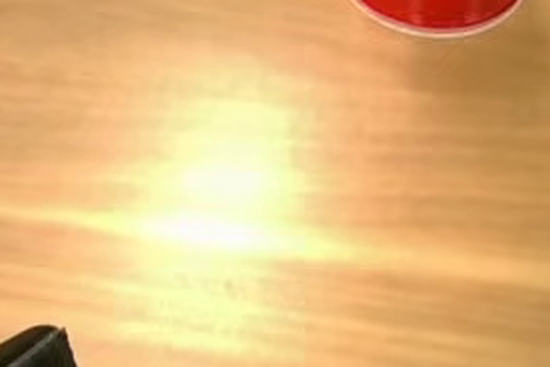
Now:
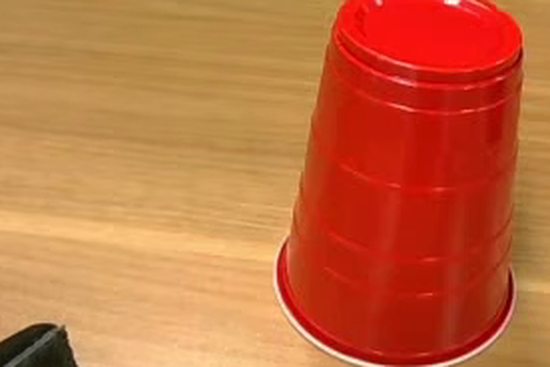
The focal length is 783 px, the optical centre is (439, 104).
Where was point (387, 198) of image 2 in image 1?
out of view
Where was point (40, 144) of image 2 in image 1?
out of view
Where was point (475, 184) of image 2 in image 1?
out of view
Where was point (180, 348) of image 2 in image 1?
[267, 18]
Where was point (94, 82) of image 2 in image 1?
out of view
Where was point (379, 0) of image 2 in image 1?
out of view
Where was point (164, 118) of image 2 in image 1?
out of view
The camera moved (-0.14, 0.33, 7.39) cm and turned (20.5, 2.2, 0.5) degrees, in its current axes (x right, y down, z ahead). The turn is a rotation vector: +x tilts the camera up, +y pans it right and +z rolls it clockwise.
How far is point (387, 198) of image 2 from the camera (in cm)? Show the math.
In image 1: out of view, so can't triangulate
Depth by eye ≈ 24.8 cm
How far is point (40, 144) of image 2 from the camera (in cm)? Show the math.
In image 1: out of view, so can't triangulate
Depth by eye ≈ 35.1 cm
